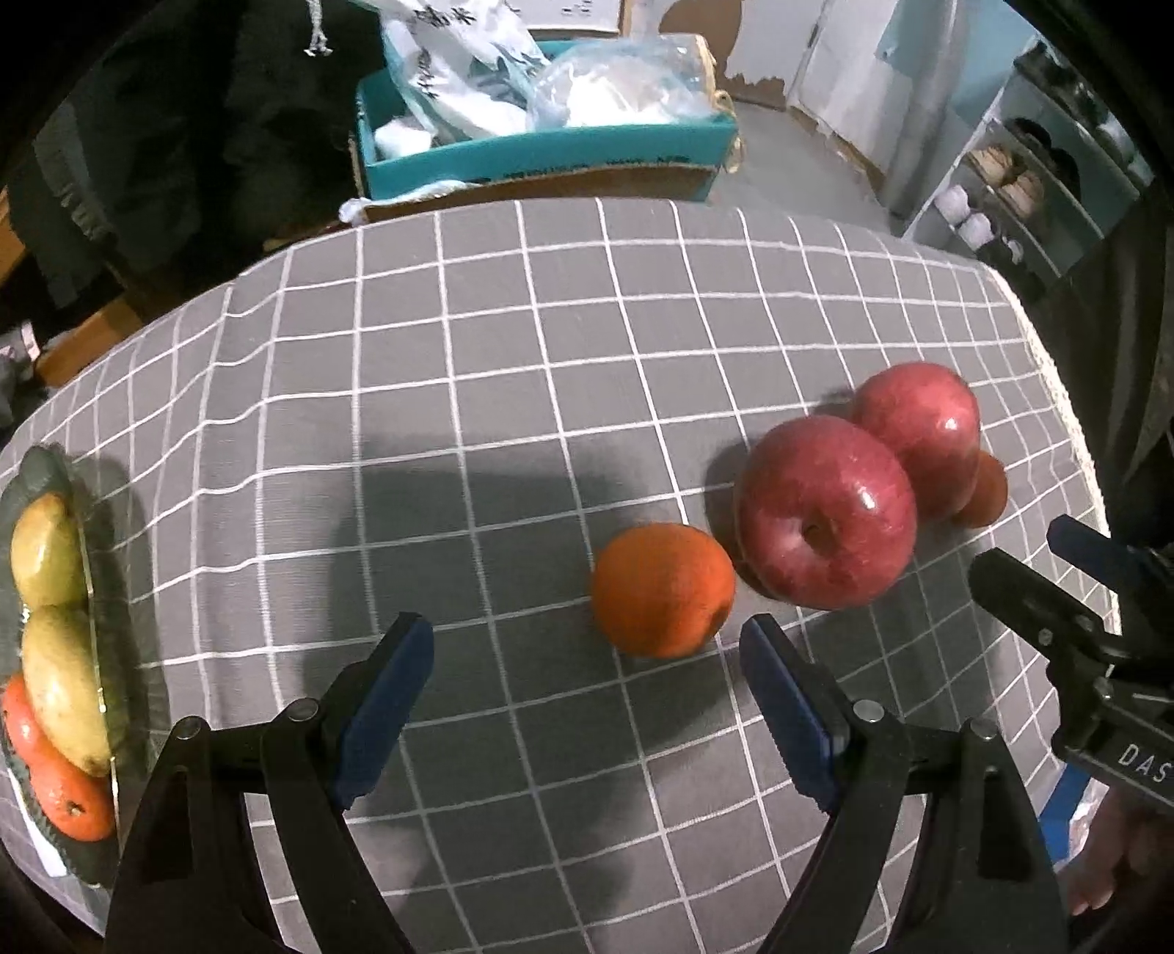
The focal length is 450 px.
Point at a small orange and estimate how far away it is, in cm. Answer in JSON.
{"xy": [662, 584], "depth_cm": 12.5}
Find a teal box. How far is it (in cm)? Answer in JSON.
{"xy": [682, 144], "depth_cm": 31.8}
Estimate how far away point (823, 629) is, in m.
0.168
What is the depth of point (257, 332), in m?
0.158
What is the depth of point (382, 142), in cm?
31.0
